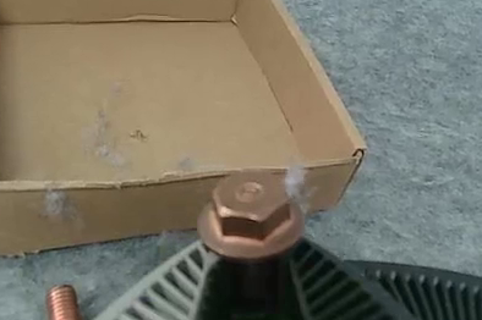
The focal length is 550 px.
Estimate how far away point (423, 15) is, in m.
0.412
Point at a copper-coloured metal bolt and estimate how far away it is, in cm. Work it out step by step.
Location: (251, 221)
Edges: (250, 172), (250, 260)
Apparent size = 260 - 172 = 88 px
True size ≈ 1.9 cm
Distance = focal length * true size / apparent size = 550 * 1.9 / 88 = 11.9 cm
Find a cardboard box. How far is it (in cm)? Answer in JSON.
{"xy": [118, 83], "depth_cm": 26.9}
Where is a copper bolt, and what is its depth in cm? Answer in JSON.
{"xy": [61, 298], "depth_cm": 17.5}
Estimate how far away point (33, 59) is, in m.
0.271
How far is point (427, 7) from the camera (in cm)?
42.0
